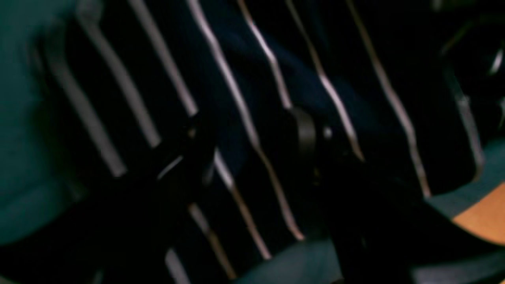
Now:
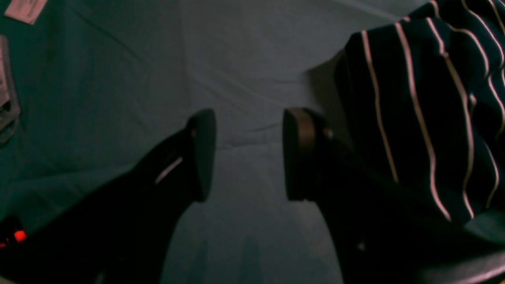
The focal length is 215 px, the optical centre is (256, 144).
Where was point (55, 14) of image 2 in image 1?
out of view
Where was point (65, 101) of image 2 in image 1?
out of view
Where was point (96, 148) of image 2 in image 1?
out of view
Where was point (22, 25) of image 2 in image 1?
out of view
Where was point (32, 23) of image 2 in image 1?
out of view
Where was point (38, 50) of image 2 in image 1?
out of view
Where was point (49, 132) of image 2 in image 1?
out of view
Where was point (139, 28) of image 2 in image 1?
out of view
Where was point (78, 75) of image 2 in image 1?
out of view
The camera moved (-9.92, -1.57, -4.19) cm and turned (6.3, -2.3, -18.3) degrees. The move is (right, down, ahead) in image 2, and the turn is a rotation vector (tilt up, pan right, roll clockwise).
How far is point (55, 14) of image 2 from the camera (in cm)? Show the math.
In image 1: out of view, so can't triangulate
Depth by eye: about 25.7 cm
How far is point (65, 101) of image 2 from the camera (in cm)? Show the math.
In image 1: out of view, so can't triangulate
Depth by eye: about 23.7 cm
